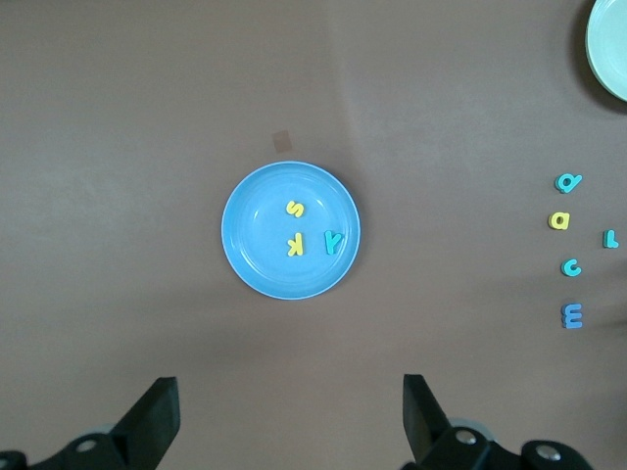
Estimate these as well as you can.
To reach the blue plate at pixel (255, 264), the hand has to go left.
The along-axis distance from the fingertips to the blue plate at pixel (255, 264) works out to 39.9 cm.
